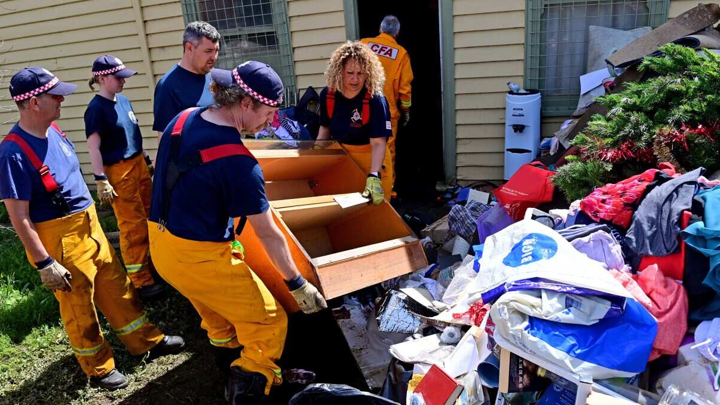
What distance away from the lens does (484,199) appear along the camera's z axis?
4846 millimetres

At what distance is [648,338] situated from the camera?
2125mm

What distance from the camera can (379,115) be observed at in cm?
365

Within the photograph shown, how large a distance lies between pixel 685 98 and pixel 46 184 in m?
3.89

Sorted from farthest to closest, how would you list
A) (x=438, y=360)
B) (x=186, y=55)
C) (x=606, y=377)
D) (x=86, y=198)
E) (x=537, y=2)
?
(x=537, y=2) > (x=186, y=55) > (x=86, y=198) > (x=438, y=360) > (x=606, y=377)

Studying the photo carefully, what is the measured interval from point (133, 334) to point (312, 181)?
1.74 meters

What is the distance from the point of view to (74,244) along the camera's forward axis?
122 inches

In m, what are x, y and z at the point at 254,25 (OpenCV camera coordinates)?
(-1.20, -2.01, 5.86)

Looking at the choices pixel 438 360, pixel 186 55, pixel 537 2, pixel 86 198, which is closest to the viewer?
pixel 438 360

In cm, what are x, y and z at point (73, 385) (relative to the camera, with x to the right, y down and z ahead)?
(-189, 121, 338)

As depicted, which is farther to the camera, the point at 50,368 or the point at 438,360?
the point at 50,368

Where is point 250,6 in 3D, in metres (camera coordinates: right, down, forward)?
(-1.23, -2.20, 5.78)

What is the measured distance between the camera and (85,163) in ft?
23.4

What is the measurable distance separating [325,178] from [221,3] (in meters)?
3.04

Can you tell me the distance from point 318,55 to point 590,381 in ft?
14.8

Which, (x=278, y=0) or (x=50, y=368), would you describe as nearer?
(x=50, y=368)

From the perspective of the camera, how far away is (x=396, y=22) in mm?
5295

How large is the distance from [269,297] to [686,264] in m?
2.05

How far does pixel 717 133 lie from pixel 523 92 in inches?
79.7

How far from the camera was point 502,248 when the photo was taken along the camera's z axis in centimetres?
262

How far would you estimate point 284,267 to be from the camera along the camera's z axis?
248cm

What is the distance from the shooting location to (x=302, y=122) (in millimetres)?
5400

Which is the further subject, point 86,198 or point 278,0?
point 278,0
